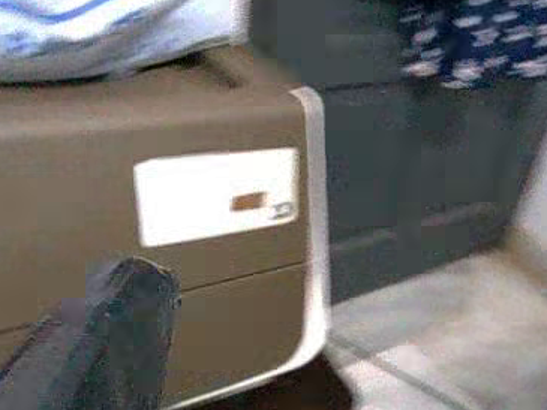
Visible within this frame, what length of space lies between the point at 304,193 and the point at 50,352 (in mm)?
323

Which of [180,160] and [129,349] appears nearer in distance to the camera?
[129,349]

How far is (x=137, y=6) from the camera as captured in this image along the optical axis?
0.397 m

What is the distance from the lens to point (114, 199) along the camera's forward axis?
1.093ft

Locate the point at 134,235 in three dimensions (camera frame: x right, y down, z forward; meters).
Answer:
(-0.076, 0.017, 0.341)

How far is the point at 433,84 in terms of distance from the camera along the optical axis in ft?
3.586

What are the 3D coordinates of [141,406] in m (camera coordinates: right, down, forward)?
(-0.019, 0.029, 0.086)

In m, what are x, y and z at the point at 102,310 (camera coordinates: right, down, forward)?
(-0.021, 0.013, 0.078)

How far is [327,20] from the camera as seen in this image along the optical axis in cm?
91.9

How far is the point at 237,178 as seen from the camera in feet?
1.193

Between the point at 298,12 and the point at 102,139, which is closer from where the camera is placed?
the point at 102,139

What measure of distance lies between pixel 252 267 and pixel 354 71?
0.676 m

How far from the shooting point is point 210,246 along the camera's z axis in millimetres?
364

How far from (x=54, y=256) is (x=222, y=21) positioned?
0.707ft

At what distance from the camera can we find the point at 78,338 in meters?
0.072

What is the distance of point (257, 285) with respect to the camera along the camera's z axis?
387 millimetres

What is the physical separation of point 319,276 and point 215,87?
0.491 feet

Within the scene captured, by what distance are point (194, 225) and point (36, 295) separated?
9.0cm

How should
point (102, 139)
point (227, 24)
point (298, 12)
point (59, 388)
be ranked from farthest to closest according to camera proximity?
point (298, 12) > point (227, 24) > point (102, 139) > point (59, 388)

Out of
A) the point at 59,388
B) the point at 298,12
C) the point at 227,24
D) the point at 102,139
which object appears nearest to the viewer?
the point at 59,388

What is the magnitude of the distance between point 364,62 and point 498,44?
21.7cm

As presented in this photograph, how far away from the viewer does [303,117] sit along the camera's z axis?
15.10 inches

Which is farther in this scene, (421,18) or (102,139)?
(421,18)
